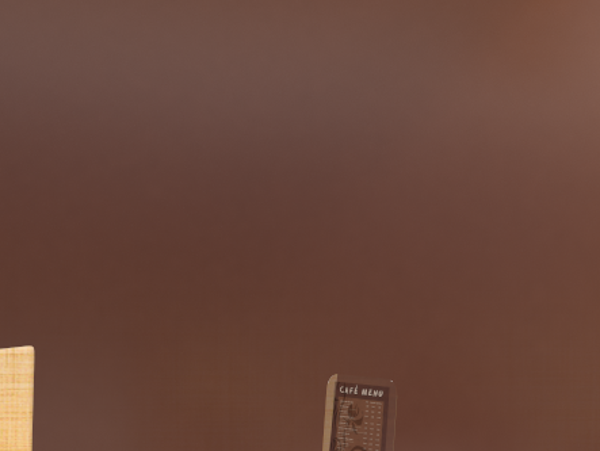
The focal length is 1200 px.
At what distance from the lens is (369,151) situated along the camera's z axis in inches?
173

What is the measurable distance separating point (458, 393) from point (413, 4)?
142 cm

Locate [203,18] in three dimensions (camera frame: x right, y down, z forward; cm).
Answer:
(-34, -76, 451)

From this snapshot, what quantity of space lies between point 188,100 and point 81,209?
55 cm

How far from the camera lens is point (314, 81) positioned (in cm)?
445

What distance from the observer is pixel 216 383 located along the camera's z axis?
14.5ft

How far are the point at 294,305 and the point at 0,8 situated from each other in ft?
4.95

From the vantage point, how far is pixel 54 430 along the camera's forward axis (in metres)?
4.44

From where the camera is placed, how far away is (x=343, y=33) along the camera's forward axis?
444cm

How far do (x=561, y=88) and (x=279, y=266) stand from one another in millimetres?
1207

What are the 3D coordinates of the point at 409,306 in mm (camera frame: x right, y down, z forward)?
(397, 294, 4331)

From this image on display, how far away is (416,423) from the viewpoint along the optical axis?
14.1 ft

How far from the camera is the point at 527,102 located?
4306mm

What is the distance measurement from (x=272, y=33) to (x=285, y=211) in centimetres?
66

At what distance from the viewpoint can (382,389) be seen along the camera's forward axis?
2892mm

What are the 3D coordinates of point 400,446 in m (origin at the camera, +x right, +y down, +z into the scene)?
(0.36, 0.80, 4.30)

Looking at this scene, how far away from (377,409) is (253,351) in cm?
155

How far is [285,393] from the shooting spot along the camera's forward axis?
4379 millimetres
